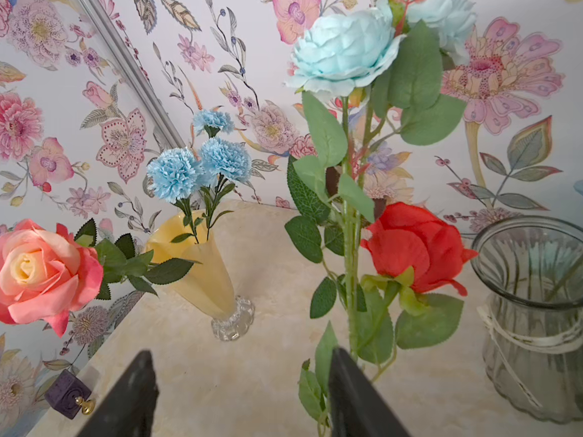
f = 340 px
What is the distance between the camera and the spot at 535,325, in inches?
14.4
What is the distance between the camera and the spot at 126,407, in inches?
2.9
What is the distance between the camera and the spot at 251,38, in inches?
22.3
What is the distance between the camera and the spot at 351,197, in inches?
8.4
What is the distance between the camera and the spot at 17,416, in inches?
28.2
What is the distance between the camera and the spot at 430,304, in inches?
11.3
